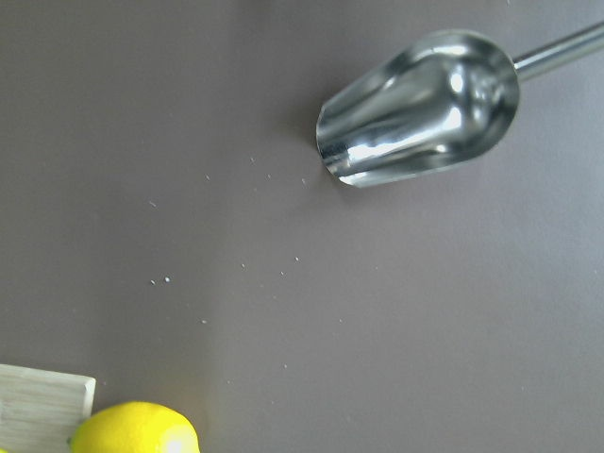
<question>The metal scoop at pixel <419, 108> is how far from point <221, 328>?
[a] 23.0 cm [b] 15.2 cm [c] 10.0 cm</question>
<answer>[a] 23.0 cm</answer>
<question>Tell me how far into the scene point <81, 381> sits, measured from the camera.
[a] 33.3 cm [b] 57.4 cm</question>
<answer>[a] 33.3 cm</answer>
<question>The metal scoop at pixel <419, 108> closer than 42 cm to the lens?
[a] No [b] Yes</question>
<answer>[b] Yes</answer>
